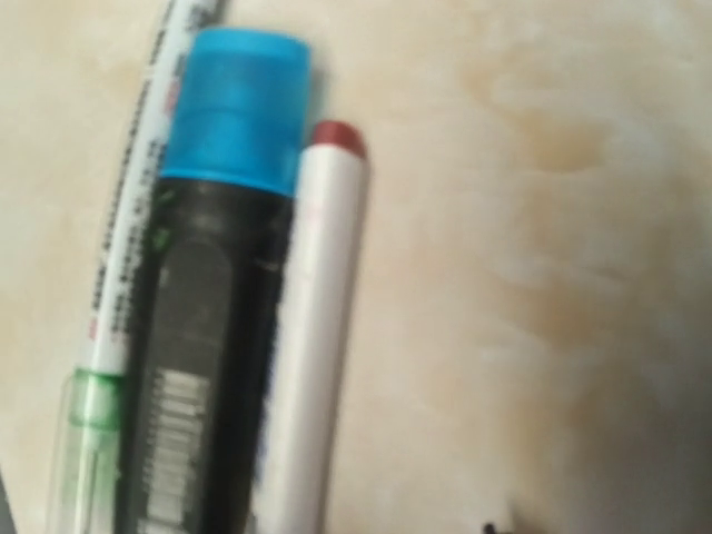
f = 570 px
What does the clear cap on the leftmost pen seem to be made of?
Transparent plastic
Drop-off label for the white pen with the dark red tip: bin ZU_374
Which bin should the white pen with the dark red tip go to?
Bin ZU_374
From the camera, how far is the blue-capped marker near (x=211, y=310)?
9.9 centimetres
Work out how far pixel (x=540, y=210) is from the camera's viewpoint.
11.4 centimetres
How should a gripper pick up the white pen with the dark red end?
Grip gently across its barrel
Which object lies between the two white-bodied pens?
The thick black marker with the blue end lies between them.
